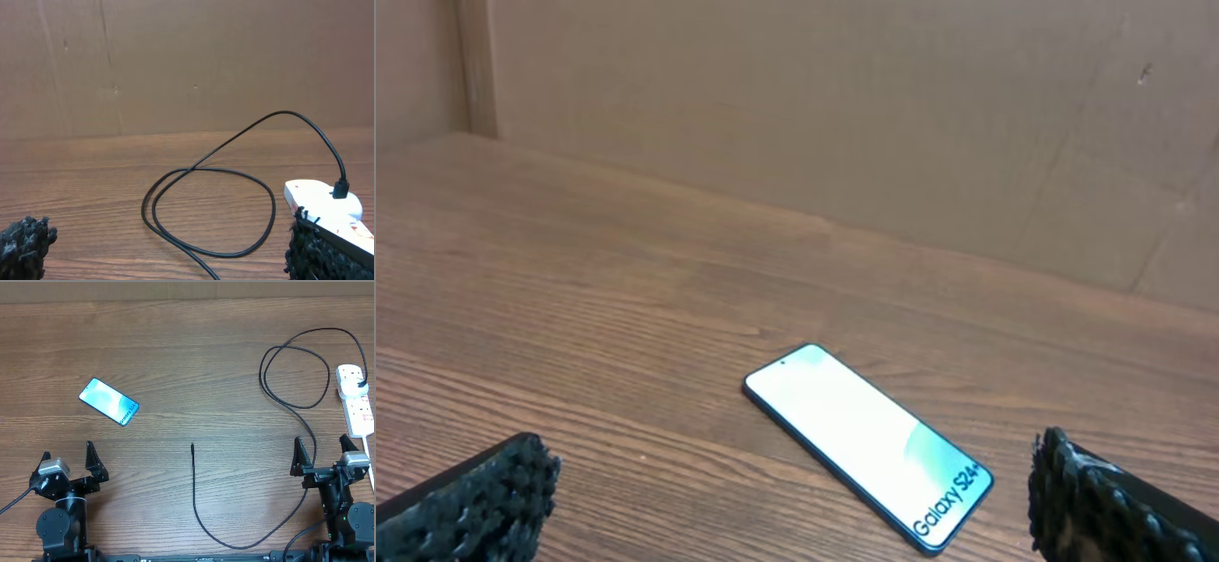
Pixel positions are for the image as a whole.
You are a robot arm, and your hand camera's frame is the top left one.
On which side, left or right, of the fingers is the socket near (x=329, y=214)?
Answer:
For the socket near (x=329, y=214), it's right.
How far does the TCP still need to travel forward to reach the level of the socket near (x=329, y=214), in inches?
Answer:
Approximately 5.9 inches.
